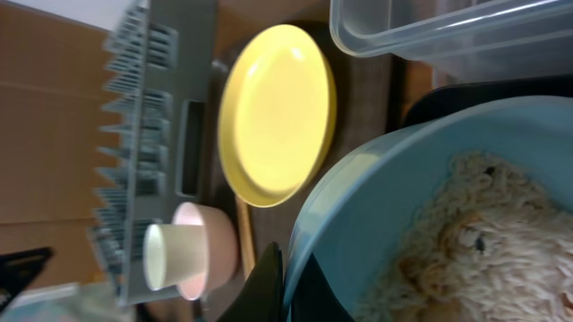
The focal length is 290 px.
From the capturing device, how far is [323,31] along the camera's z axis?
27.1cm

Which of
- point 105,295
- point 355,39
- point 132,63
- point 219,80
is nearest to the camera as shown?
point 355,39

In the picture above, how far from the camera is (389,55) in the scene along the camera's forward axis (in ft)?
0.71

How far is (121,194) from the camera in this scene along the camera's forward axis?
69.0 centimetres

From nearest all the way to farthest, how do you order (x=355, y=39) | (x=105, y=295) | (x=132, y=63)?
(x=355, y=39), (x=132, y=63), (x=105, y=295)

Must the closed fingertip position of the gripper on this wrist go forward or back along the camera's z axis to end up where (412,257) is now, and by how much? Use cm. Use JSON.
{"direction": "forward", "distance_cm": 5.0}

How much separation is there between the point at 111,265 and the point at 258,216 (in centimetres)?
38.6

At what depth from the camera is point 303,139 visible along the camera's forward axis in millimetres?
279

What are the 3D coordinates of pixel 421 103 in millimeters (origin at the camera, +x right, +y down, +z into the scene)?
(75, -31, 158)

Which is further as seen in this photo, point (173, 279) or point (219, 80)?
point (219, 80)

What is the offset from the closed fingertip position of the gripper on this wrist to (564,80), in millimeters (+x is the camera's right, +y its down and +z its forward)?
(118, -68, 26)

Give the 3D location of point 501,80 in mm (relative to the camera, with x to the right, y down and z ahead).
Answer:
(109, -40, 144)

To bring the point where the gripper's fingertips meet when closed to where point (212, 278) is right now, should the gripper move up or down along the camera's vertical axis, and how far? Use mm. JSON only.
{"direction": "down", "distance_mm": 103}

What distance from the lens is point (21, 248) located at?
80.6 cm

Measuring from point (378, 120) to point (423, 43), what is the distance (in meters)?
0.12

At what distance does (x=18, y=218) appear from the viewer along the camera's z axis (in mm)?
796

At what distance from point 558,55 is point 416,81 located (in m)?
0.10

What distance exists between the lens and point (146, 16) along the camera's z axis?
0.41m

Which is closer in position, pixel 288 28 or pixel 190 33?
pixel 288 28

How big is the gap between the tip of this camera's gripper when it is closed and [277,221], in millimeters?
215

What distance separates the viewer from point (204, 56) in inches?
18.07

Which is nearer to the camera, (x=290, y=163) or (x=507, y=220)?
(x=507, y=220)

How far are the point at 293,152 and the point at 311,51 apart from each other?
96mm

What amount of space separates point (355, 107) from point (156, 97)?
0.31 meters

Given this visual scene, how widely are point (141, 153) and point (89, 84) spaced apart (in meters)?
0.63

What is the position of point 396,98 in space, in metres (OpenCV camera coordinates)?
(0.082, -0.044, 0.212)

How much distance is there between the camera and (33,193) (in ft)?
2.65
